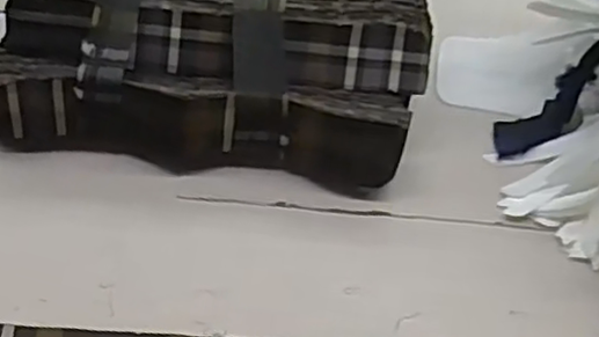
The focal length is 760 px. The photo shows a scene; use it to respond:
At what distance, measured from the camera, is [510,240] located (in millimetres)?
475

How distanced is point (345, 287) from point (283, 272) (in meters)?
0.037

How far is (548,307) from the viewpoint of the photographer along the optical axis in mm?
442

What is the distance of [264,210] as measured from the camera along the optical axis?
47.1cm

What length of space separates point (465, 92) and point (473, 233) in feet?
0.431

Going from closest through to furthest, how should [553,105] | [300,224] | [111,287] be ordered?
1. [111,287]
2. [300,224]
3. [553,105]

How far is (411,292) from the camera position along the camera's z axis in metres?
0.439

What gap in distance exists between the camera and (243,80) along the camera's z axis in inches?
18.41

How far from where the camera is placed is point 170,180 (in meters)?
0.480

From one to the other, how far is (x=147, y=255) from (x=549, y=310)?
0.230 meters

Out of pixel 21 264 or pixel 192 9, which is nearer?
pixel 21 264

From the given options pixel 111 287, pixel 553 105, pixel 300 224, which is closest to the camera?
pixel 111 287

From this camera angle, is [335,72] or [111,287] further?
[335,72]

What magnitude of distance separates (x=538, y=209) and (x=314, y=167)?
140 millimetres

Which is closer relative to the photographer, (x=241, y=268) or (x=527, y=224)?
(x=241, y=268)

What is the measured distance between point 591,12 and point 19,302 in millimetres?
401

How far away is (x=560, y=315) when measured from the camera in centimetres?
44.0

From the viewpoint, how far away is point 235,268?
438mm

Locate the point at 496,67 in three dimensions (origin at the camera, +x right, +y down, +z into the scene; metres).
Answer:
(0.139, -0.071, 0.566)

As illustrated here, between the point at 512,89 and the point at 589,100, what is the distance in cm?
5.0

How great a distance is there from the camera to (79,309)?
39.8 cm

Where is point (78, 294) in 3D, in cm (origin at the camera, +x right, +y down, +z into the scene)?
(-12.2, 7.0, 40.7)

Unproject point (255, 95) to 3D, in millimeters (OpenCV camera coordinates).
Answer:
(-27, -44, 465)
